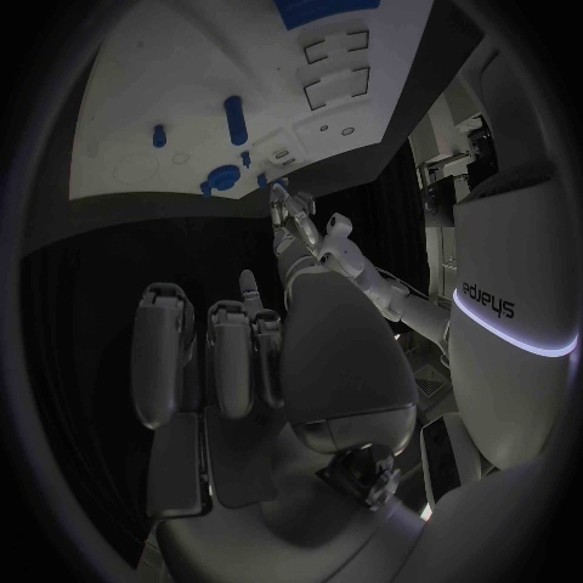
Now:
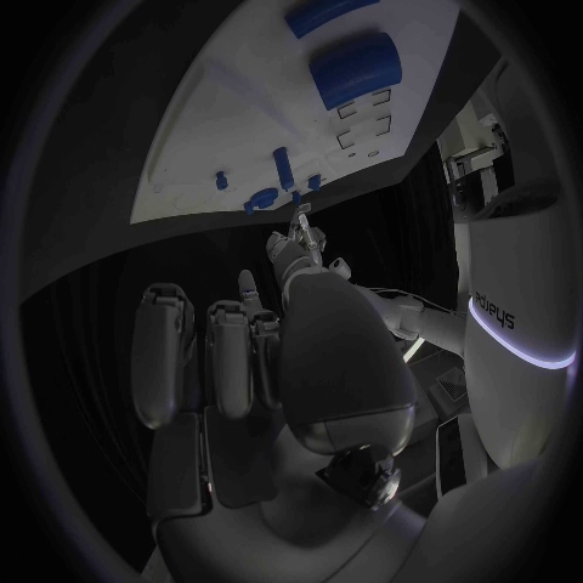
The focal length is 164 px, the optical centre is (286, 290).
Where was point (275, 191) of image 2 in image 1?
[235, 169]
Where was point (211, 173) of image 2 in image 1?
[149, 126]
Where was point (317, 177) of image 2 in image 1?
[284, 156]
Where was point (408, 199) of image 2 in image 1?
[380, 201]
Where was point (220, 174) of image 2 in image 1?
[159, 127]
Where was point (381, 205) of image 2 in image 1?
[354, 206]
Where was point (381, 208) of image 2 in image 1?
[354, 209]
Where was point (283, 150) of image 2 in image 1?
[237, 100]
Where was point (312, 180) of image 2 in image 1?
[279, 159]
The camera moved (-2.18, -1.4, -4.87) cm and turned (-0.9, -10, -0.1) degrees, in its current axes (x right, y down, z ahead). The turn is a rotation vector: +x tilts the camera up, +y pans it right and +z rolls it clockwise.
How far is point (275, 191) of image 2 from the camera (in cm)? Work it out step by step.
Match in image 1: (235, 169)
Lens distortion: too large to triangulate
Depth ≈ 30.7 cm
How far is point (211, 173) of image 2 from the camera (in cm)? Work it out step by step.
Match in image 1: (149, 126)
Lens distortion: too large to triangulate
Depth ≈ 15.2 cm
